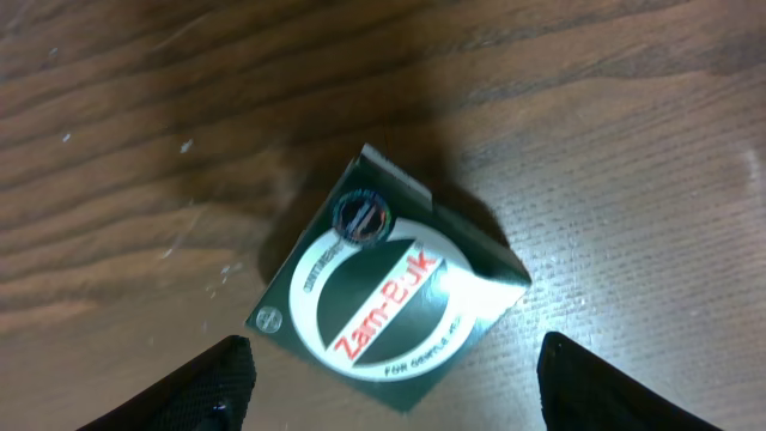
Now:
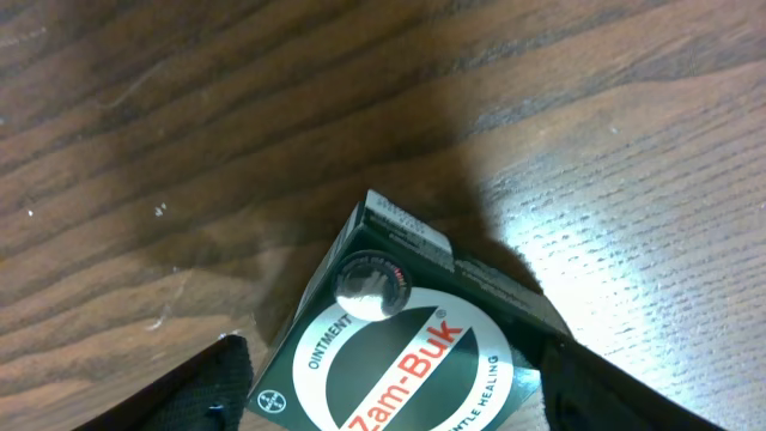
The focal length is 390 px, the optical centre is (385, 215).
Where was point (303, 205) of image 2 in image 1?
[313, 154]
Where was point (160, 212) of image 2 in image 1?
[185, 149]
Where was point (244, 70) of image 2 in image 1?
[277, 29]
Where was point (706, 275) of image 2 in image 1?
[647, 251]
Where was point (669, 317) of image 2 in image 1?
[614, 285]
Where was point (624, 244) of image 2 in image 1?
[581, 217]
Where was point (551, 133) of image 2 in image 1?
[529, 113]
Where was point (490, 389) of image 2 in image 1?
[457, 321]
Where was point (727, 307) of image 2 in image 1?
[662, 280]
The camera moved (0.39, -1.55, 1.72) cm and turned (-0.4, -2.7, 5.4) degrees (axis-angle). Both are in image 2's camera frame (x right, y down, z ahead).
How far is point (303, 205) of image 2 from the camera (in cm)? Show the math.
Same point in image 1: (313, 154)
Lens distortion: small
Without the rotation = (313, 154) rotated by (0.4, 2.7, -5.4) degrees = (326, 158)
Shift in y = 158 - 205 = -47 px
Pixels from centre = 158 - 215 = -57 px
Depth = (focal length * move down - pixels from centre * move ahead) / shift = (390 * (-1.55) - (-57) * 1.72) / (-47) = (-604.5 - (-98.04)) / (-47) = -506.46 / (-47) = 10.8 cm
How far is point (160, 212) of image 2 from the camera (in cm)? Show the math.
Same point in image 1: (185, 149)
Lens distortion: small
Without the rotation = (185, 149) rotated by (0.4, 2.7, -5.4) degrees = (202, 166)
Shift in y = 166 - 212 = -46 px
Pixels from centre = 166 - 215 = -49 px
Depth = (focal length * move down - pixels from centre * move ahead) / shift = (390 * (-1.55) - (-49) * 1.72) / (-46) = (-604.5 - (-84.28)) / (-46) = -520.22 / (-46) = 11.3 cm
